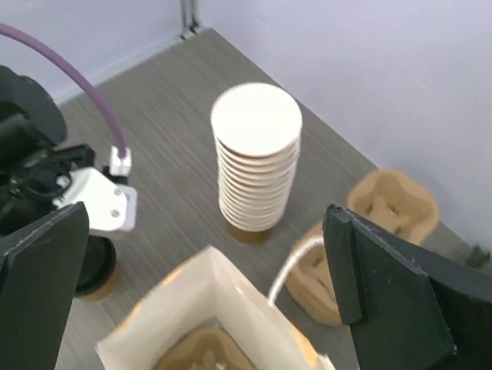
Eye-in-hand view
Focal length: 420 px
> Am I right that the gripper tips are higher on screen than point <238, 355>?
Yes.
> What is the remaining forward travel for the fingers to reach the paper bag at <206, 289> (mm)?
93 millimeters.
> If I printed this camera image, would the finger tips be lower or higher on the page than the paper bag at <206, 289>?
Higher.
